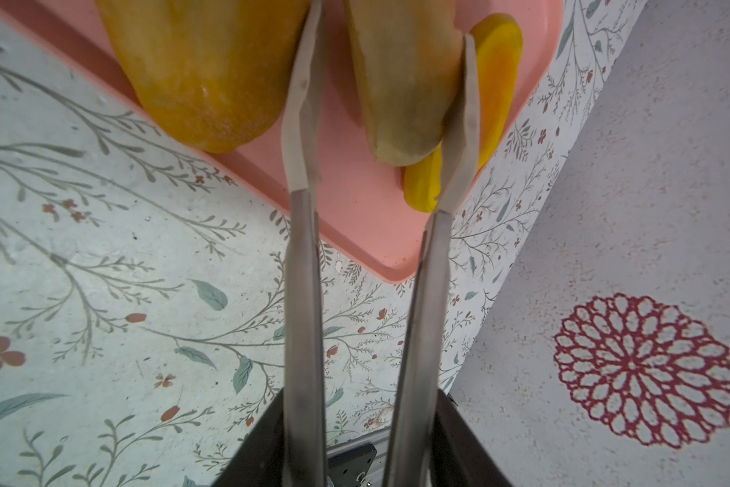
Looking at this photo, what's the depth of the orange slice at 499,65?

From the look of it, the orange slice at 499,65 is 18.0 cm from the camera.

What's the planar correction from the current tool axis to the long loaf at 403,80?

Lining the jaws up with the long loaf at 403,80 requires a translation of 1.7 cm to the right and 9.2 cm up.

what's the in-plane offset to the orange slice at 499,65 from the tool tip's line

Getting the TCP in line with the orange slice at 499,65 takes 9.0 cm to the right and 10.3 cm up.

Teleop check — nudging the hand 4 cm forward, would it still be short of the long loaf at 403,80? Return a boolean.

True

